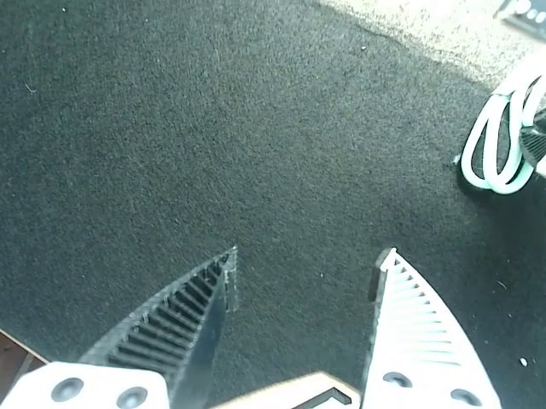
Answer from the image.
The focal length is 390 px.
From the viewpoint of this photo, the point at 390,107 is 22.6 cm away.
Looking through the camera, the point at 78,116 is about 24.7 cm away.
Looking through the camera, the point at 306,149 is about 23.1 cm away.
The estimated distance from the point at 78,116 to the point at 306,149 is 14.5 cm.
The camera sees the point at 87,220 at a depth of 24.5 cm.
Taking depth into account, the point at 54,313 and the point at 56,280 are 2.2 cm apart.
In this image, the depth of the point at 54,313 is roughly 24.9 cm.
